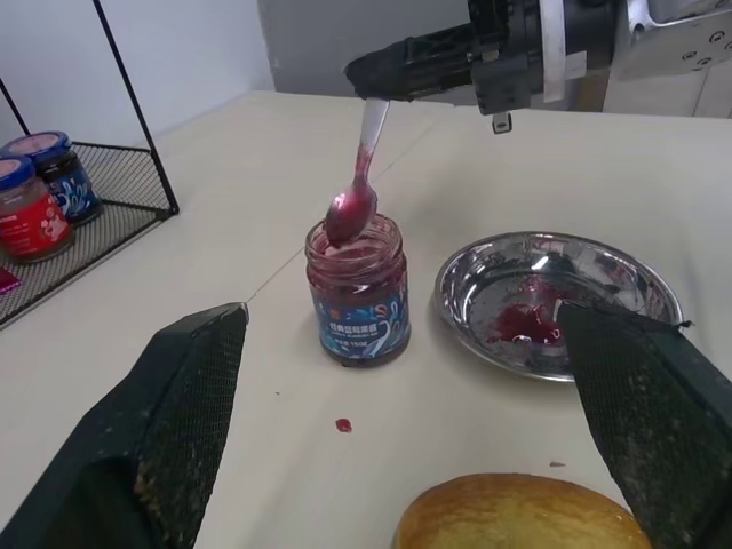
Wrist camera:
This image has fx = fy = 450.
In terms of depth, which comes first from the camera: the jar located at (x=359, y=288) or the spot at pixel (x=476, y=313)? The jar located at (x=359, y=288)
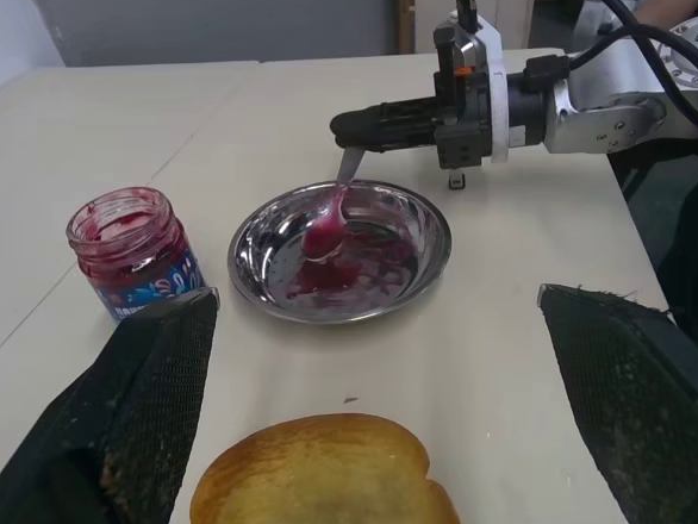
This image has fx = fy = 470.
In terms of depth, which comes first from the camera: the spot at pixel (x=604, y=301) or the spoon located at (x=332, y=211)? The spot at pixel (x=604, y=301)
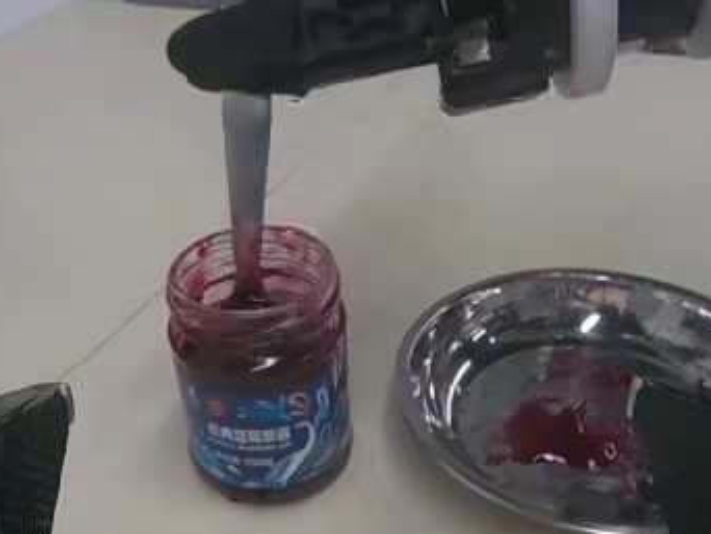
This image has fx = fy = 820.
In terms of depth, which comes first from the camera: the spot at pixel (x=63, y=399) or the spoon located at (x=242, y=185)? The spot at pixel (x=63, y=399)
